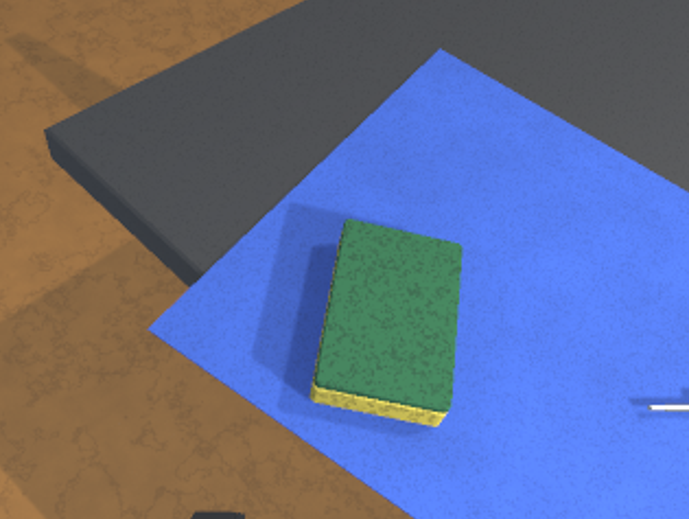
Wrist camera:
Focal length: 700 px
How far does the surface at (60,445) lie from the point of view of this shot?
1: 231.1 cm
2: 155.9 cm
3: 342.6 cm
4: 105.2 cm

4

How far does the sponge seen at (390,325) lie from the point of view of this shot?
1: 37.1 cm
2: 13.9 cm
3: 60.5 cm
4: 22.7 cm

1

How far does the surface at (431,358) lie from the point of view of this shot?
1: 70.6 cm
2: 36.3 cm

2

